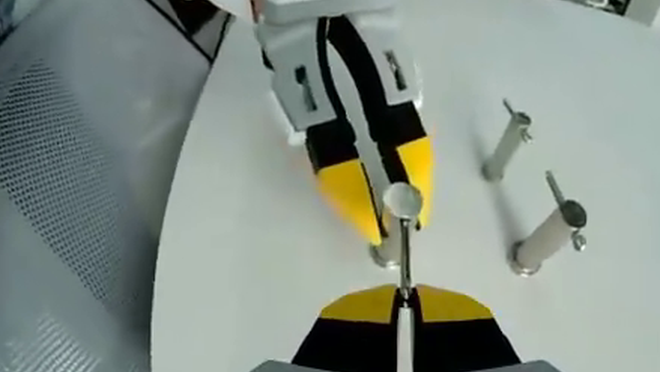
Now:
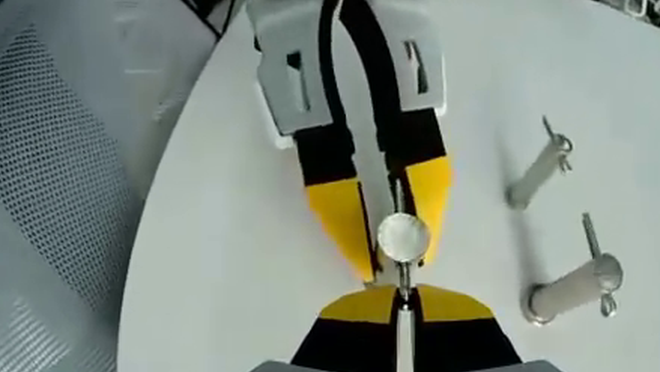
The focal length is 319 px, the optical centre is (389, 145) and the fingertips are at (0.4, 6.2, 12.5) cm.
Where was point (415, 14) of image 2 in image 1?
[392, 28]
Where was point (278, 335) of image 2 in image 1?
[298, 311]
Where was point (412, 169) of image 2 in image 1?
[401, 148]
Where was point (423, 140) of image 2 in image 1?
[406, 127]
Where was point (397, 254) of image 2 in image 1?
[400, 212]
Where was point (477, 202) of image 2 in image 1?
[456, 178]
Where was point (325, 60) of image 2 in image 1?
[324, 71]
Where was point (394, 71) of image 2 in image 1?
[379, 75]
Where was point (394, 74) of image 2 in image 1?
[379, 77]
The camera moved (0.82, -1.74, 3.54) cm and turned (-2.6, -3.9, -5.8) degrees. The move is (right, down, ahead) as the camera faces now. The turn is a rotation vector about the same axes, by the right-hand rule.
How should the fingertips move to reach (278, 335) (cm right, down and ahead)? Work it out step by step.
Same point in image 1: (298, 311)
Lens distortion: too large to triangulate
Depth ≈ 14.4 cm
Right of the camera ≈ -6.0 cm
Down from the camera ≈ 10.3 cm
Offset = (right, down, depth) − fingertips = (-6.0, 10.3, 14.4) − (0.4, 6.2, 12.5) = (-6.4, 4.1, 1.9) cm
Between the fingers? no
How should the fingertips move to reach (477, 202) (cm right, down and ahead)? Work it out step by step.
Same point in image 1: (456, 178)
Lens distortion: small
With the camera's turn undone = (456, 178) rotated by (2.6, 3.9, 5.8) degrees = (476, 172)
Shift in y = 172 − 202 = -30 px
Pixels from centre = 172 − 145 = 27 px
Depth = (focal length × move down − pixels from centre × move ahead) ÷ shift = (319 × (-1.74) − 27 × 3.54) ÷ (-30) = (-555.06 − 95.58) ÷ (-30) = -650.64 ÷ (-30) = 21.7 cm
Right of the camera ≈ 6.2 cm
Down from the camera ≈ 4.0 cm
Offset = (right, down, depth) − fingertips = (6.2, 4.0, 21.7) − (0.4, 6.2, 12.5) = (5.8, -2.2, 9.2) cm
Between the fingers? no
